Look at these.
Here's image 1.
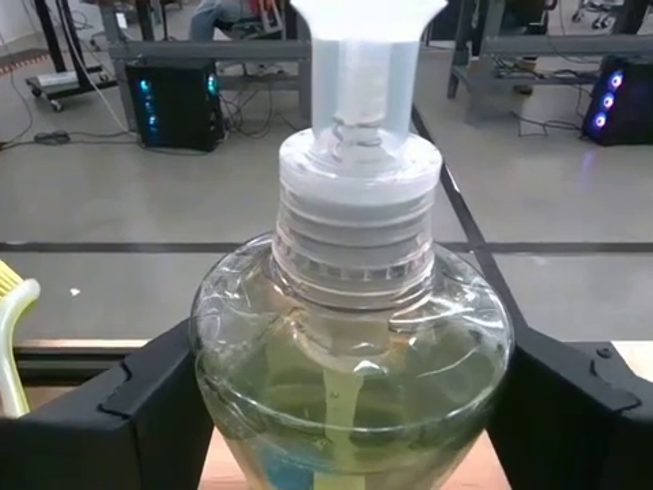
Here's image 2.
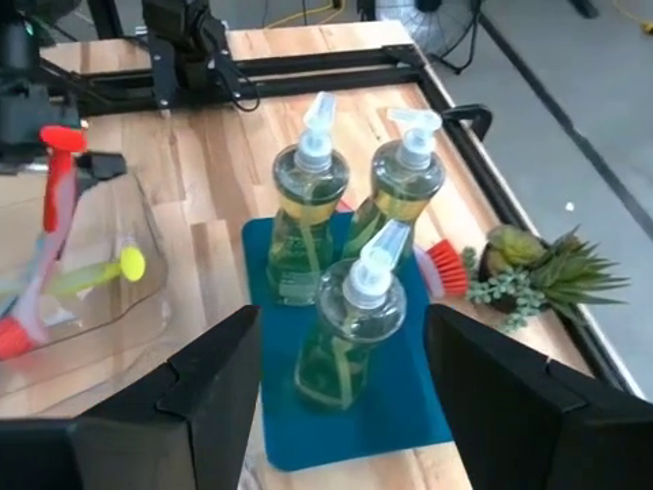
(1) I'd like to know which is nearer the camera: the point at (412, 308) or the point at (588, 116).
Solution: the point at (412, 308)
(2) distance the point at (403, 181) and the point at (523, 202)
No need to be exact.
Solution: 1.6 m
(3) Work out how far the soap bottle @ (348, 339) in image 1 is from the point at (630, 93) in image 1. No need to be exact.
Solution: 3.5 m
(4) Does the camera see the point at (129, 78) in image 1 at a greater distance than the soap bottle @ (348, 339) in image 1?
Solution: yep
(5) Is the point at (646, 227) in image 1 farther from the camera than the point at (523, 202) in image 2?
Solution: yep
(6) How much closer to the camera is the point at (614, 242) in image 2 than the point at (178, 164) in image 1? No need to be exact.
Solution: 0.8 m
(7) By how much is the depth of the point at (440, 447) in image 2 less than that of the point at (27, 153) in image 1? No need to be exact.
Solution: 2.2 m
